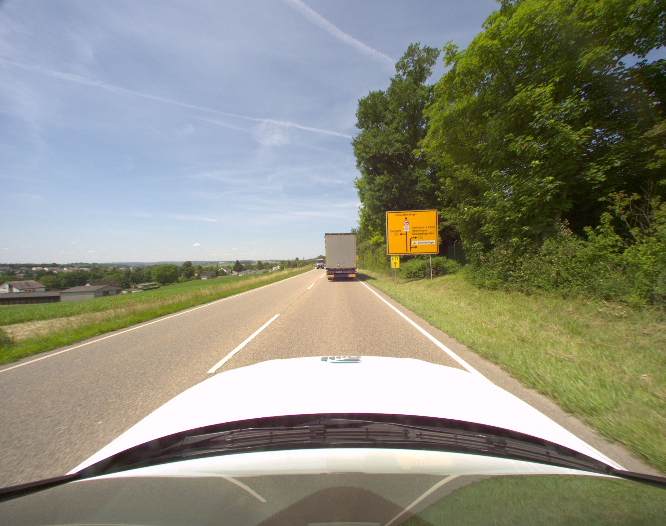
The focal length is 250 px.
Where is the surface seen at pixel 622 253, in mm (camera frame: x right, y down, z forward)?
(7024, -185, 6145)

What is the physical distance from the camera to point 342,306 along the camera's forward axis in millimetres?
8674

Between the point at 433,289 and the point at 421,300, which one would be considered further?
the point at 433,289

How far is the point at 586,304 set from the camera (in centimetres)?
648

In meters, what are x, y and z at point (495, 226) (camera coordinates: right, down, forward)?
(6.24, -1.36, 9.84)

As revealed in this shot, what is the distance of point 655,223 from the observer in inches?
223

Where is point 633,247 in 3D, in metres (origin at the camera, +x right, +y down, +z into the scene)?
(6.84, -0.31, 5.76)

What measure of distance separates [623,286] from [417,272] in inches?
520

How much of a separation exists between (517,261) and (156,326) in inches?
469

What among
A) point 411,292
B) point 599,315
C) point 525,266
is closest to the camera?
point 599,315

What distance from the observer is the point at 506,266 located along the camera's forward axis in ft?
31.5

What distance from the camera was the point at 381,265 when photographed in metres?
32.3

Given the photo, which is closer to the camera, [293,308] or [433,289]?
[293,308]

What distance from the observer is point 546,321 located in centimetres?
580

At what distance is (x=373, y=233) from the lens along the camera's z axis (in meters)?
40.2

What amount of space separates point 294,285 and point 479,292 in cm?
1220

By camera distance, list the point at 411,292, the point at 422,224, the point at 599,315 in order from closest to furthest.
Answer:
the point at 599,315 < the point at 411,292 < the point at 422,224

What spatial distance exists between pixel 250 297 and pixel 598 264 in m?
12.9

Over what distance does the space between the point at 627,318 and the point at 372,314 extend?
18.2 feet

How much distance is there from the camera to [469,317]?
21.0ft

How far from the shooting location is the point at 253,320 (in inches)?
266

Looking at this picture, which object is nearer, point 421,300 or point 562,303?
point 562,303

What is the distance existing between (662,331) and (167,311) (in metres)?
12.9
